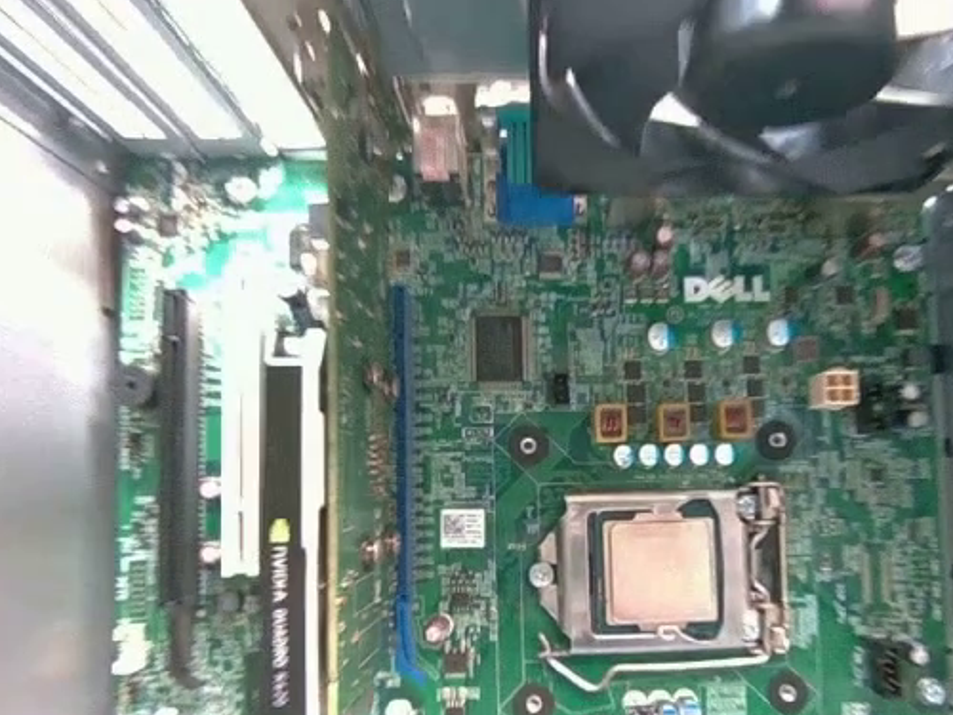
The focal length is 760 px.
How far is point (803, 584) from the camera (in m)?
0.23
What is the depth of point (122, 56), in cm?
17.6
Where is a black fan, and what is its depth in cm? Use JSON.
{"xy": [683, 79], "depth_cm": 13.7}
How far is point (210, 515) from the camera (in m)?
0.22
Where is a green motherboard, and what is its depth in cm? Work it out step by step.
Pixel: (624, 475)
Edge pixels: (121, 468), (936, 468)
Apparent size = 936 - 121 = 815 px
True size: about 24.6 cm
Depth = focal length * true size / apparent size = 760 * 24.6 / 815 = 22.9 cm
